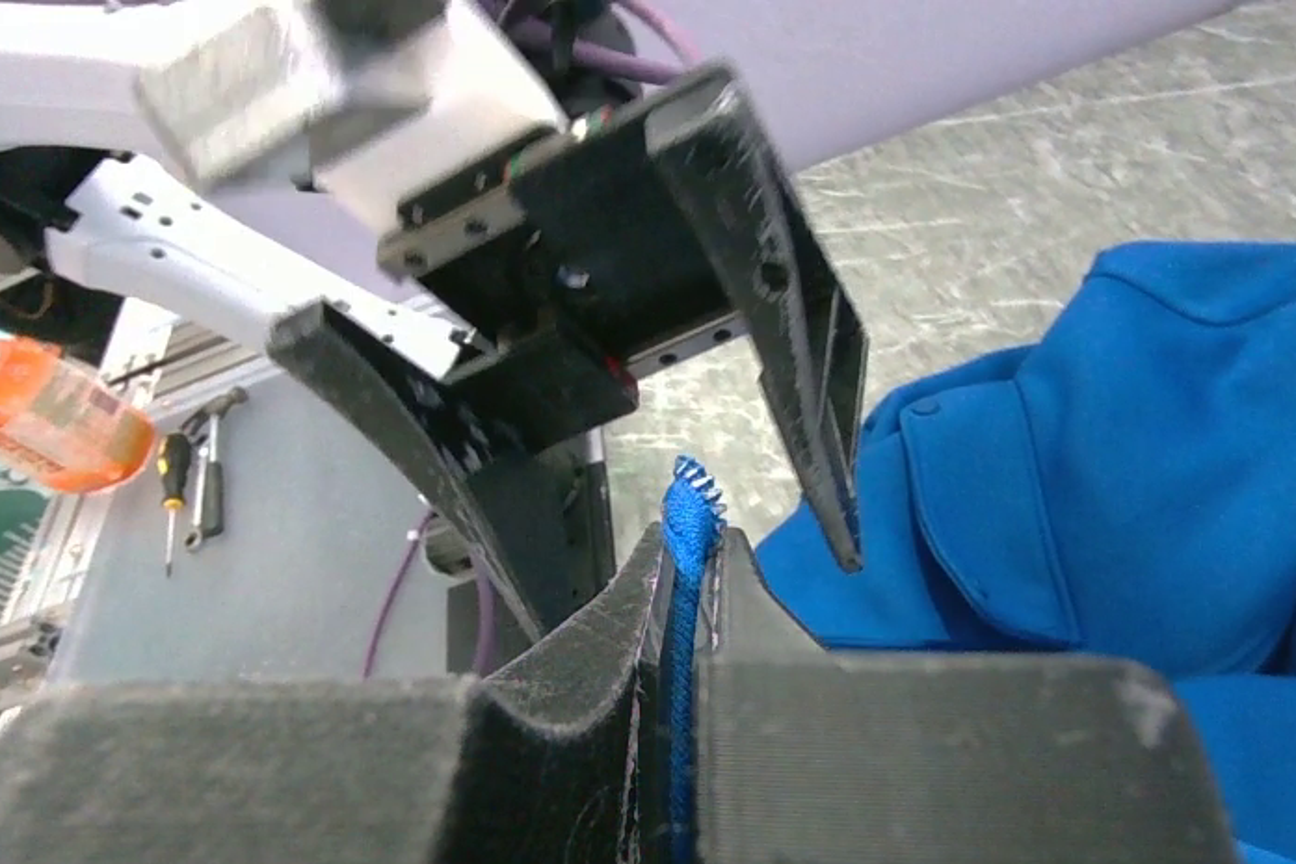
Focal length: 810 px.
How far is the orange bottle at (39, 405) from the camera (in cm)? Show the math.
True span: about 10.5 cm
Edges: (9, 466), (64, 357)
Span in pixels = sqrt((64 - 9)^2 + (466 - 357)^2) = 122 px
Depth = focal length * true span / span in pixels = 810 * 10.5 / 122 = 69.7 cm
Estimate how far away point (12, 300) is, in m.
1.135
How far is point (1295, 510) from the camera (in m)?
0.339
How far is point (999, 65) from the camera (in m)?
0.703
